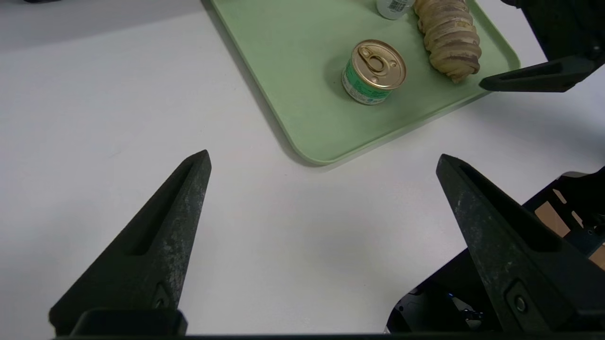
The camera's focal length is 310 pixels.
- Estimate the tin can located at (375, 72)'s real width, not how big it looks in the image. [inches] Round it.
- 3 in
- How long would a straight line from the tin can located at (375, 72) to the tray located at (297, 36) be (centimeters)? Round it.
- 11 cm
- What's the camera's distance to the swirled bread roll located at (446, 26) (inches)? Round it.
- 15 in
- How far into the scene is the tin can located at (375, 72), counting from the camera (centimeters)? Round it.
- 32 cm
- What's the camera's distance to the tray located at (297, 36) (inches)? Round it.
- 14 in
